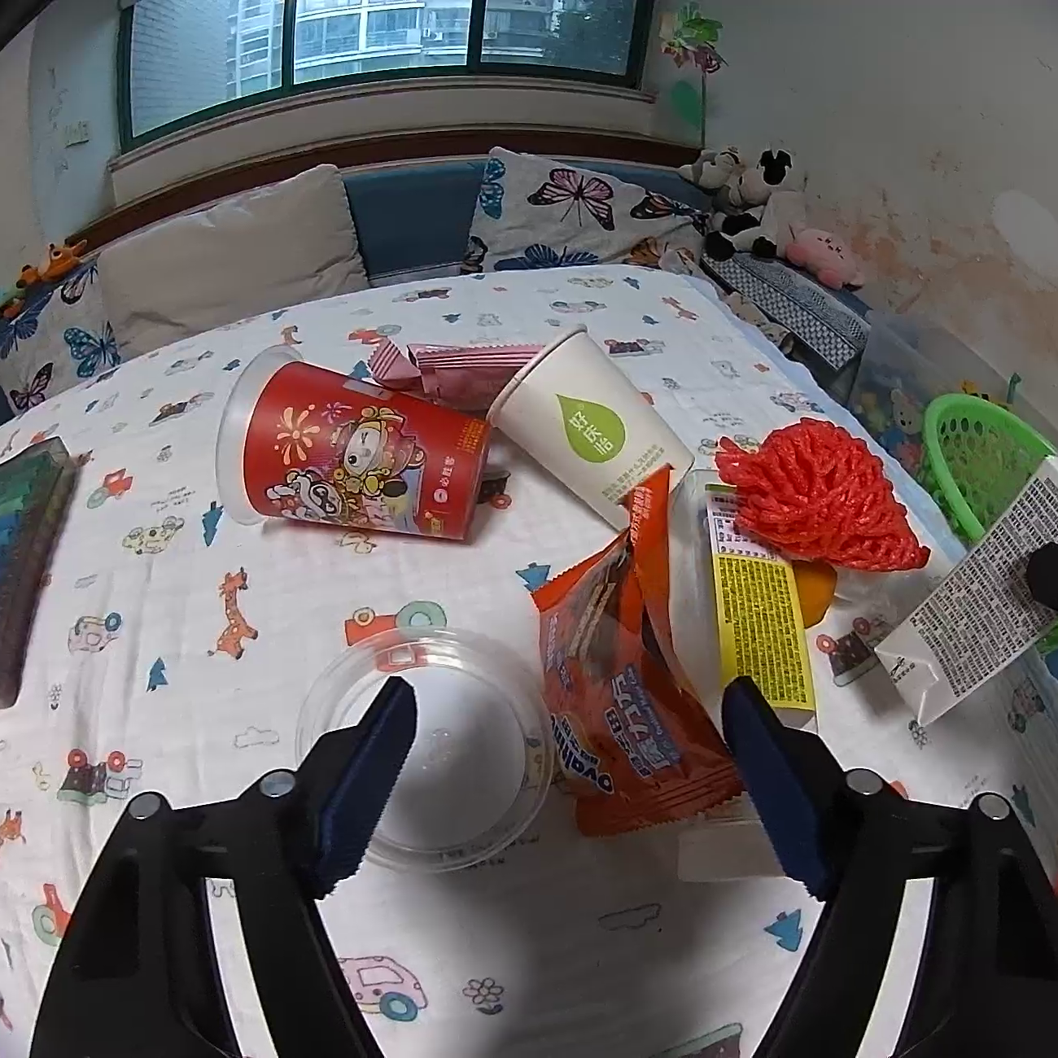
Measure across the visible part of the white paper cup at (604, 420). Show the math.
Physical size ≈ 5.4 cm
Edge pixels: (549, 471), (637, 391)
Apparent size = √((637 − 549)² + (471 − 391)²) = 119 px
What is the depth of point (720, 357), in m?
0.393
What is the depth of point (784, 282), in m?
1.006
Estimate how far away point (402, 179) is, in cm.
86.0
